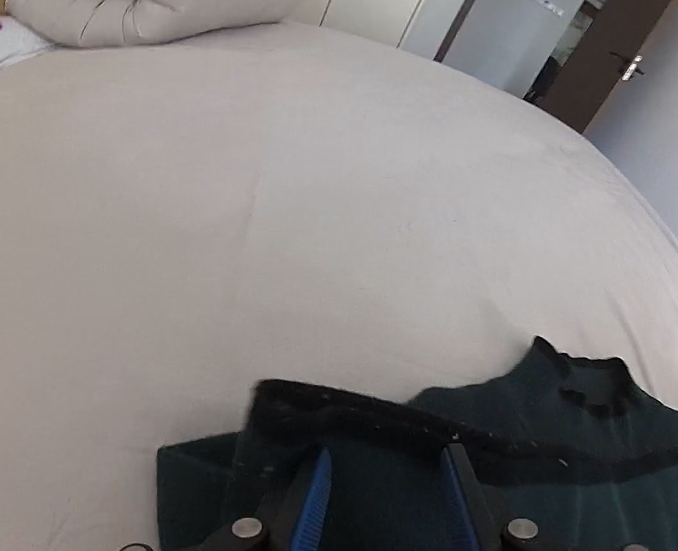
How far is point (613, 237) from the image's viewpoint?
478 mm

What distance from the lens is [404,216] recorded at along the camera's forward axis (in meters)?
0.320

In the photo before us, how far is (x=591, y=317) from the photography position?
0.303m

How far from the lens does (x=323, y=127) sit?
16.73 inches

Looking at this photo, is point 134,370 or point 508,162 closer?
point 134,370

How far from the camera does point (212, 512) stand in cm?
11.6

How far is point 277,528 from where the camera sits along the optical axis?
0.229 ft

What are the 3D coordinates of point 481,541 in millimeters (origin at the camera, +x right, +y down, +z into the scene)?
(28, 53, 62)

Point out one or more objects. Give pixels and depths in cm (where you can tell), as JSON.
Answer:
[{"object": "brown door", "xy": [640, 37]}, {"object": "white-sheeted bed", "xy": [256, 196], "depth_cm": 29.3}]

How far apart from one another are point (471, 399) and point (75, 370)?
20.1cm

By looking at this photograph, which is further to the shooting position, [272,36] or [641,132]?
[641,132]

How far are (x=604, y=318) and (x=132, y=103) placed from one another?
0.551 metres

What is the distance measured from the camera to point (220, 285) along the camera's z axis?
0.219m

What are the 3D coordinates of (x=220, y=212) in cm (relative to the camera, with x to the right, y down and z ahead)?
(-8.4, -4.6, 27.0)

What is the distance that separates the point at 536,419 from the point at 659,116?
2.028 metres

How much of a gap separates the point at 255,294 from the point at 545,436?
179 millimetres

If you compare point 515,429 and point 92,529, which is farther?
point 515,429

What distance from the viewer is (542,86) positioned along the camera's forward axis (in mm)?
2956
